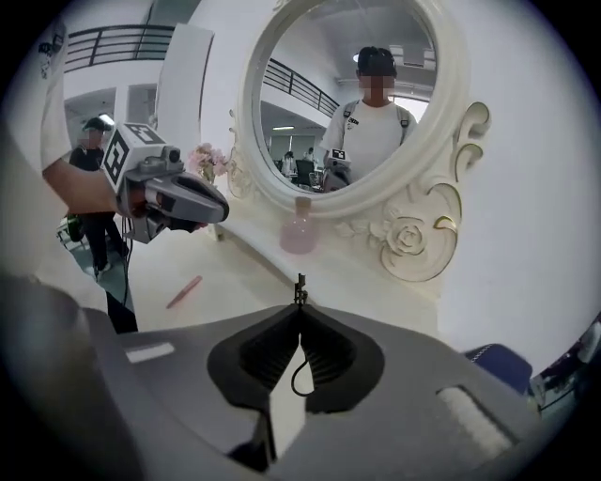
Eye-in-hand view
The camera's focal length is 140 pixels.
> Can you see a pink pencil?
yes
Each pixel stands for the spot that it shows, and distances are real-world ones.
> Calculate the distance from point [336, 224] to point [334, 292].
roughly 5.2 inches
